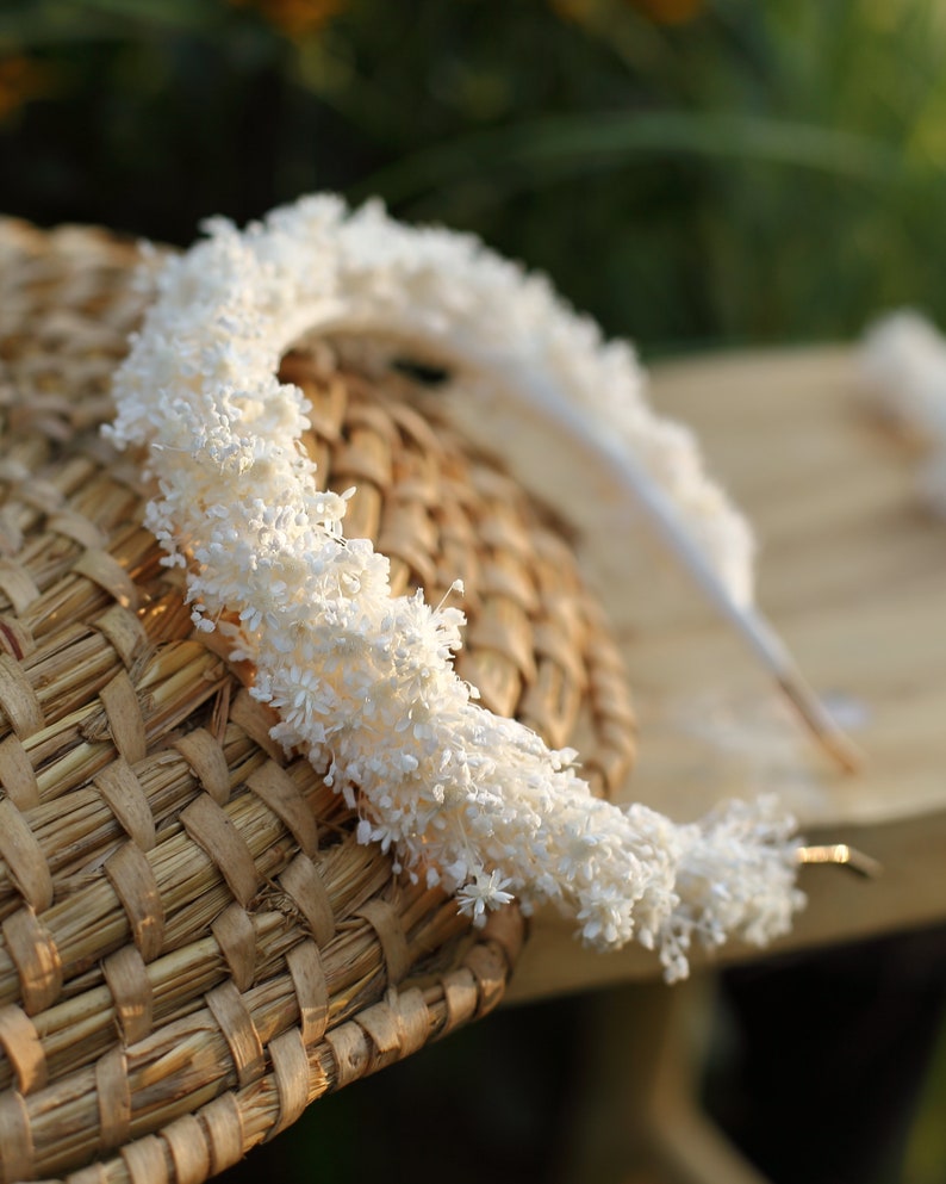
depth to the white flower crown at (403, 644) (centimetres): 28
